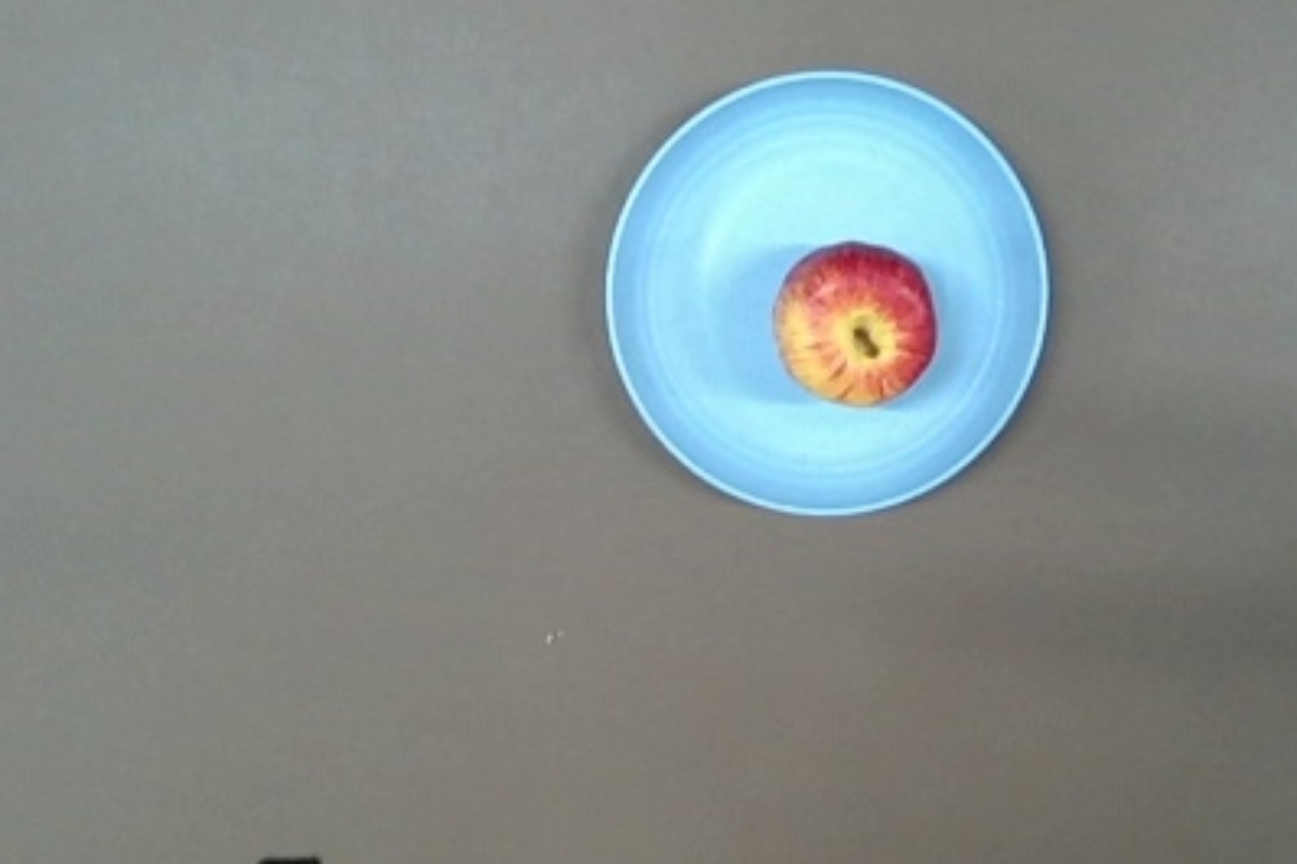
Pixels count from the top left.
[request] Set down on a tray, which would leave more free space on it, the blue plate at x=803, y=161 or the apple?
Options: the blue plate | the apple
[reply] the apple
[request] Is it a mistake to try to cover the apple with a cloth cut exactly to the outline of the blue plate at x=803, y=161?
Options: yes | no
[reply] no
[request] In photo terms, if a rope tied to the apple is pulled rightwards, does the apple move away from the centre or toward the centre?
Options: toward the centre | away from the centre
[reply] away from the centre
